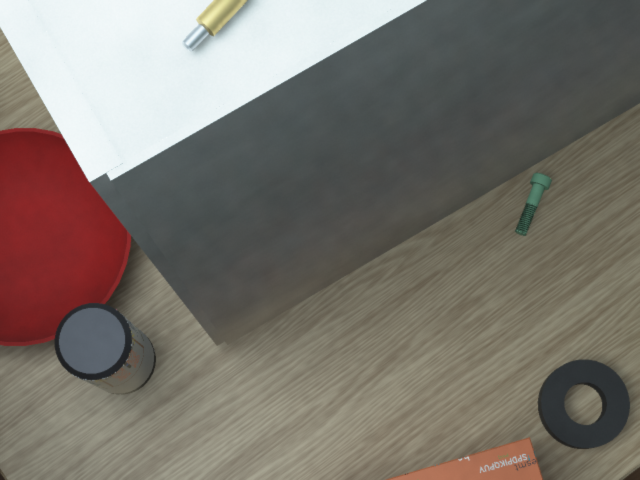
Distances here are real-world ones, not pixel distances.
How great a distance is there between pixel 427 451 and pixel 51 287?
12.49 inches

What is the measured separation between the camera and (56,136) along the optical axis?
42.23 inches

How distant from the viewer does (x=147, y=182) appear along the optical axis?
1.845 ft

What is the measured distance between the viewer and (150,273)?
1092 millimetres

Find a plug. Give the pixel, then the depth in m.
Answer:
[212,21], 0.535 m

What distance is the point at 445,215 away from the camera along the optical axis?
3.571 ft

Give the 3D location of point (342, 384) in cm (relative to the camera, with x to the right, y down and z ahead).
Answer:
(1.7, 11.1, 107.4)

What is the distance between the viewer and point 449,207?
1.062 m

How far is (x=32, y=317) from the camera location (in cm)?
107.5

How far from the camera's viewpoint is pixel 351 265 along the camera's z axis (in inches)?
41.64

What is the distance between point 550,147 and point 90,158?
59.5cm

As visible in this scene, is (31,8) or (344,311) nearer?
(31,8)

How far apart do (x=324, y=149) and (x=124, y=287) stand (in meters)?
0.450

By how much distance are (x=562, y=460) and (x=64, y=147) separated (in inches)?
17.78

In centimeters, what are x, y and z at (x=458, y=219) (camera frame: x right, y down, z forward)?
(10.9, -1.6, 109.7)

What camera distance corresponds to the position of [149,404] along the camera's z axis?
1.073 meters

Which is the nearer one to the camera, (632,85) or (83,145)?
(83,145)

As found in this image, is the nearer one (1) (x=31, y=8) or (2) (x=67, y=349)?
(1) (x=31, y=8)

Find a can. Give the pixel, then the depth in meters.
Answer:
(104, 349), 0.947 meters
